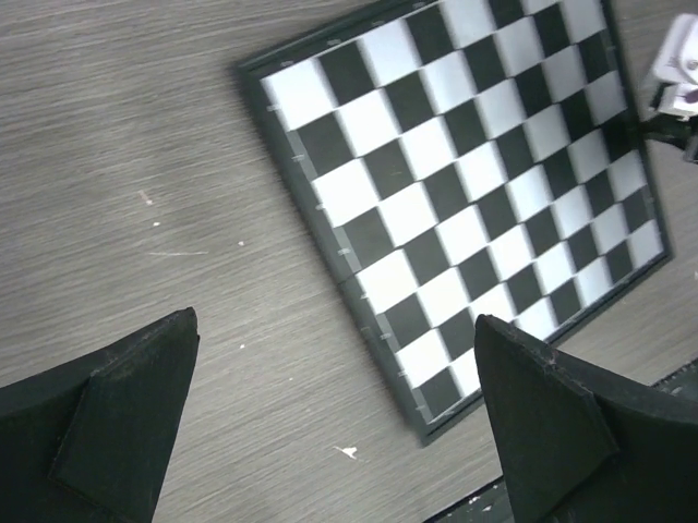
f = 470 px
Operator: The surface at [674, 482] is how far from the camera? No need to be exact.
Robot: 6 cm
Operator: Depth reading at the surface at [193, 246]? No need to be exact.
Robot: 31 cm
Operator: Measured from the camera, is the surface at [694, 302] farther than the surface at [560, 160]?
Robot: yes
